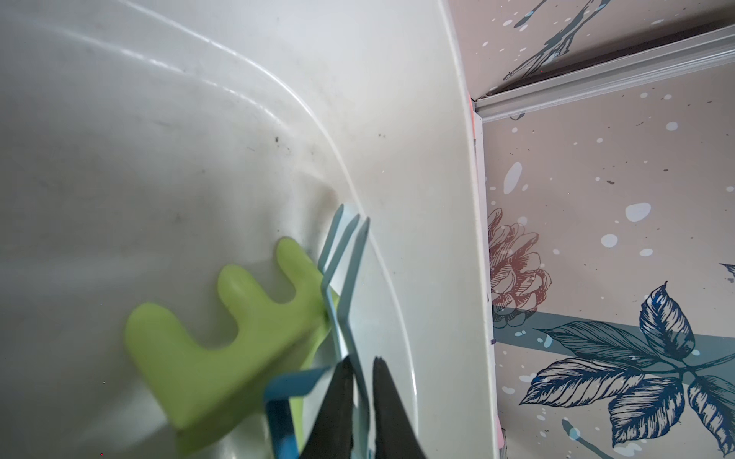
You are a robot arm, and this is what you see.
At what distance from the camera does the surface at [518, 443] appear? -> 638 mm
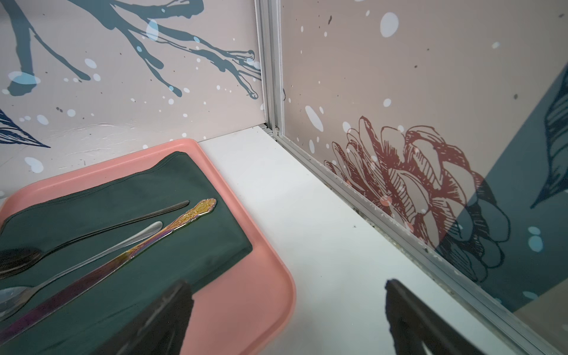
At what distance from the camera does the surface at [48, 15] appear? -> 304 mm
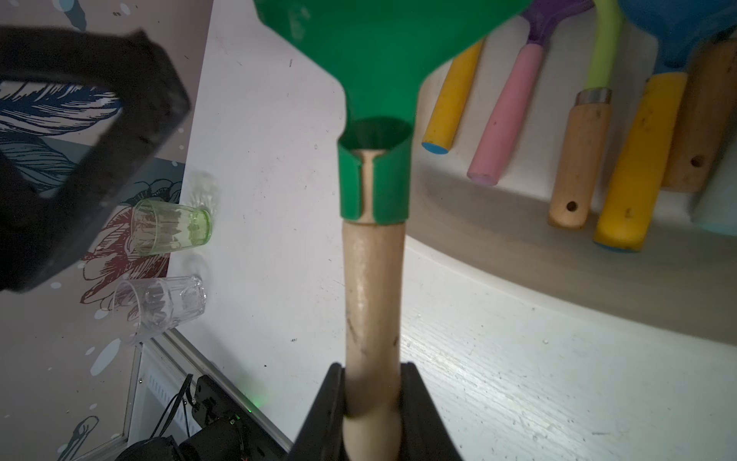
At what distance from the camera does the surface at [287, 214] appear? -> 337 mm
